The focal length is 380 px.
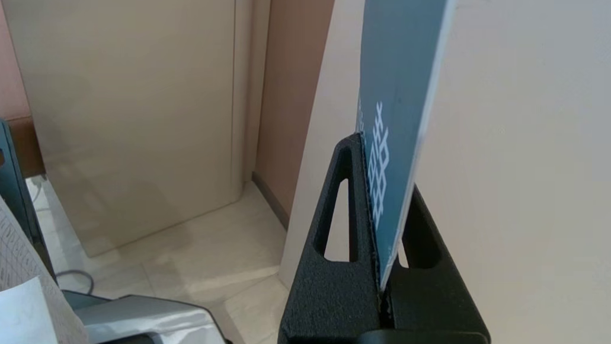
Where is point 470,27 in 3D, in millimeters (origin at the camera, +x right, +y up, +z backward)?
(144, 127, -325)

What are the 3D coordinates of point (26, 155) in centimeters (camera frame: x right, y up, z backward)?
(-49.3, 2.9, -70.3)

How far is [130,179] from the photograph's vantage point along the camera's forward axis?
2.814ft

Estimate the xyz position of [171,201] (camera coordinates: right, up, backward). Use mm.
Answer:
(-331, -73, -973)

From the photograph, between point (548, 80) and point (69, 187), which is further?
point (69, 187)

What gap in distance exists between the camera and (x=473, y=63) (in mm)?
336

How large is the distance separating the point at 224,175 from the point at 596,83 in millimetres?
870

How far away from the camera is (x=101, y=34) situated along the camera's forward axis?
637 millimetres

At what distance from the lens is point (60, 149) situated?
0.723 metres

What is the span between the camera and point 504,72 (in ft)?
1.033

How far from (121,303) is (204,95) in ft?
1.399

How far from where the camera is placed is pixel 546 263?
13.74 inches

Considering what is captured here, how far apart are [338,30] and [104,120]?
49.8 cm

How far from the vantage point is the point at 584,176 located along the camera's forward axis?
29.1cm

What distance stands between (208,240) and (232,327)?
23.5cm

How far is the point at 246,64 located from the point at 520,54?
0.628m

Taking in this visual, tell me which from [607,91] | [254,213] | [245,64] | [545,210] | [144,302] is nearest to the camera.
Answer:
[607,91]

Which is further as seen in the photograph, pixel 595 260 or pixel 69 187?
pixel 69 187

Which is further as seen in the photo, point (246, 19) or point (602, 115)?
point (246, 19)

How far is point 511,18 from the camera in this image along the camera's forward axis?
0.963 feet

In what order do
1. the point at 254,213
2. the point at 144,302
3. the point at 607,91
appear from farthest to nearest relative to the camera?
the point at 254,213
the point at 144,302
the point at 607,91

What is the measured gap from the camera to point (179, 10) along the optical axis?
680 millimetres

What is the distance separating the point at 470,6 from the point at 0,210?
374 mm
